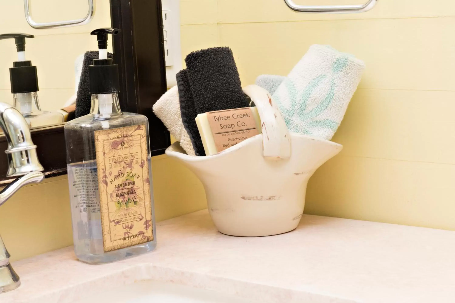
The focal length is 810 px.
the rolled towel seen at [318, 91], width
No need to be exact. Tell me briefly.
I'd put it at 7 cm.
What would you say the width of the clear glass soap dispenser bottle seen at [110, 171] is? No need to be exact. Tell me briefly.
About 8 cm across.
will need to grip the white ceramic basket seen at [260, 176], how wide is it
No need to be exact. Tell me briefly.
16 cm, roughly.
